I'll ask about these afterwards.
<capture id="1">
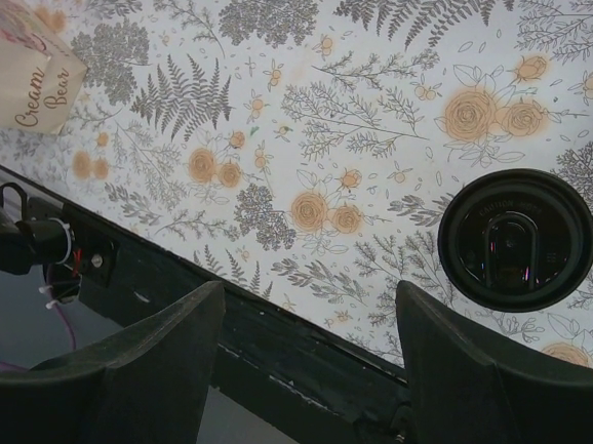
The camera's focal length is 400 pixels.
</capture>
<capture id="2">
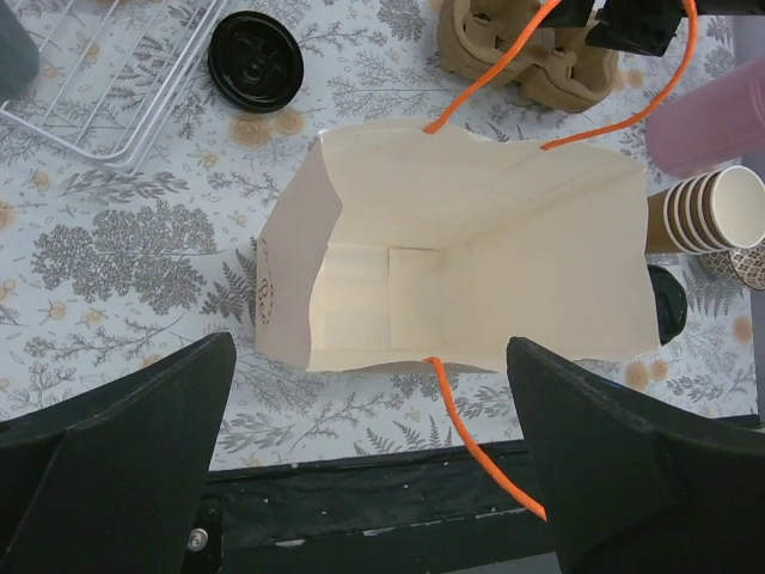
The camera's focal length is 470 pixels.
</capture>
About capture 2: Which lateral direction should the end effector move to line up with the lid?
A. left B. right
A
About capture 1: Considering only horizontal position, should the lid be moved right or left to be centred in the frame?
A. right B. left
B
